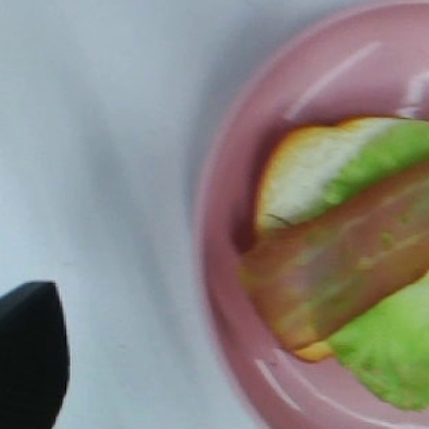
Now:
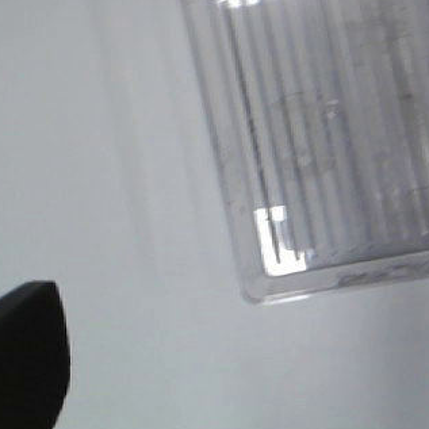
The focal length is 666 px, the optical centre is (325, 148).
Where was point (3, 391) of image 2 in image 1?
on the gripper
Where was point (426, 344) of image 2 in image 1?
out of view
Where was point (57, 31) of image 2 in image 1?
out of view
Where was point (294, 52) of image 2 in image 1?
out of view
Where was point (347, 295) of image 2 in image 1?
out of view
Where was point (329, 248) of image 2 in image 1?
out of view
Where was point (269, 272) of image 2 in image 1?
out of view
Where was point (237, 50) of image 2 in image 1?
out of view
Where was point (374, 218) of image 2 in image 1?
out of view
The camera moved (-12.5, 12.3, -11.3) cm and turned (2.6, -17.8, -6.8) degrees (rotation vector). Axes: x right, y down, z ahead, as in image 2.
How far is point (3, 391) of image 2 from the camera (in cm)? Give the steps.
In image 1: it moves with the camera, so can't triangulate
Estimated depth ~ 9.8 cm
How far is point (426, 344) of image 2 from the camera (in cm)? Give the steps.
In image 1: out of view, so can't triangulate
Estimated depth ~ 38.7 cm
